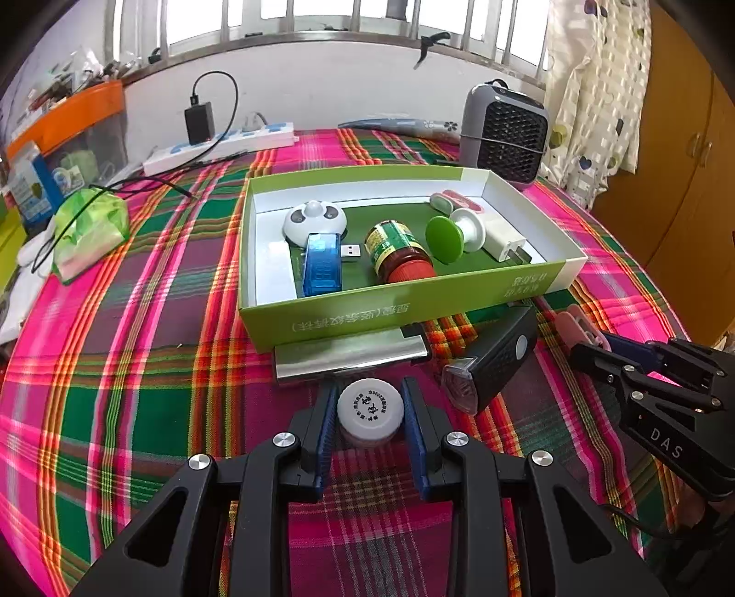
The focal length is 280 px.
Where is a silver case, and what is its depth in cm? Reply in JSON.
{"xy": [349, 353], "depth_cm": 13.4}
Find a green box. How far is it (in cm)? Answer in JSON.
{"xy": [367, 317], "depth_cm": 13.9}
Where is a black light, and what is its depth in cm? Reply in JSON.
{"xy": [493, 363], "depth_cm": 11.7}
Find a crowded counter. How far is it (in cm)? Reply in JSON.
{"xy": [151, 331], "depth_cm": 14.0}
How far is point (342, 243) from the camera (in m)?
0.199
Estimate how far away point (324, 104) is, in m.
0.493
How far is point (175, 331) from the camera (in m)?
0.142
